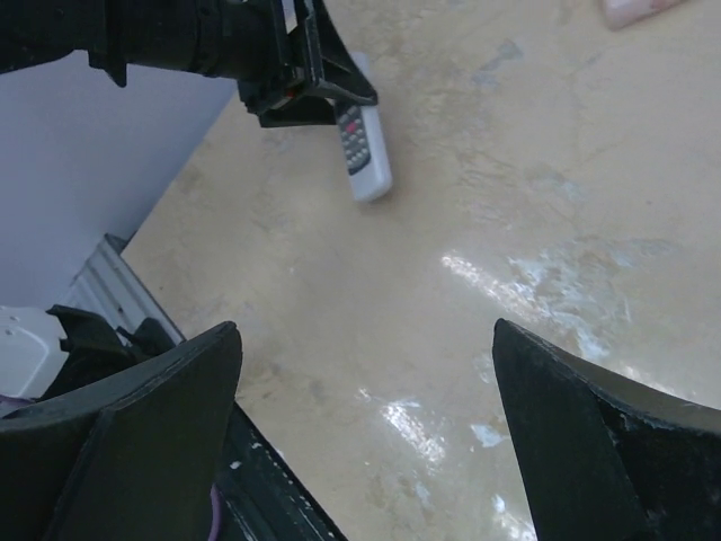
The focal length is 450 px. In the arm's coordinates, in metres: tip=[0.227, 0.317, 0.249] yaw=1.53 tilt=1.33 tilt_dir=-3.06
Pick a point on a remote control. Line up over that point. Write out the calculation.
Remote control: pixel (358, 123)
Going straight down, the gripper lands at: (506, 411)
Offset right in the picture ≈ -0.085 m
Offset up in the picture ≈ 0.250 m
Picture right, in the arm's axes = (cos(yaw), sin(yaw)) = (cos(1.53), sin(1.53)) = (0.041, 0.999)
Picture up, in the arm's axes = (-sin(yaw), cos(yaw)) = (-0.999, 0.041)
Move = offset right × picture right + offset up × picture up = -0.085 × (0.041, 0.999) + 0.250 × (-0.999, 0.041) = (-0.253, -0.075) m
Target = tip + move = (0.227, 0.317) + (-0.253, -0.075) = (-0.026, 0.242) m
Distance to move = √((-0.253)² + (-0.075)²) = 0.264 m
Already lined up (within 0.02 m)? 0.264 ≥ 0.02, so no
